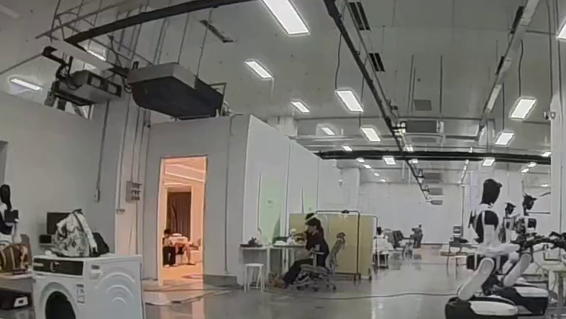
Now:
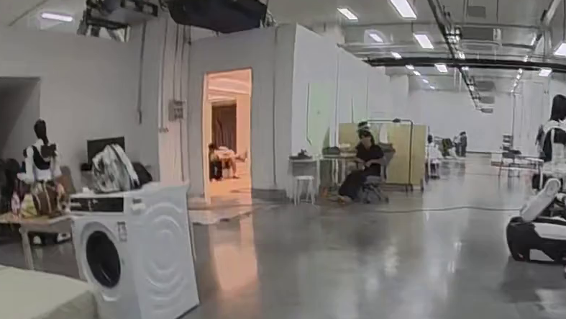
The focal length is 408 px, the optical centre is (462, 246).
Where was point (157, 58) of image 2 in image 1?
[117, 139]
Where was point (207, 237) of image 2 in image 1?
[159, 317]
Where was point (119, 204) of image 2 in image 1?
[79, 267]
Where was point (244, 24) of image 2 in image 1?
[201, 112]
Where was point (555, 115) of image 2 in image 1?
[486, 198]
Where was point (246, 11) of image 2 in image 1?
[203, 100]
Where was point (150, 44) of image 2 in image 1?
[112, 124]
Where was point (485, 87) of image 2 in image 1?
[433, 179]
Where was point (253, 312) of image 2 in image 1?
out of view
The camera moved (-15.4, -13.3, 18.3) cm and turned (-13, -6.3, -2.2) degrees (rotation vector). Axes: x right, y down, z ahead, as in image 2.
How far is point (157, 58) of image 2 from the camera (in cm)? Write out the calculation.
Same point in image 1: (117, 139)
Lens distortion: too large to triangulate
Depth ≈ 521.5 cm
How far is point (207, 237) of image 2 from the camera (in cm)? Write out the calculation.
Same point in image 1: (159, 317)
Lens distortion: too large to triangulate
Depth ≈ 411.0 cm
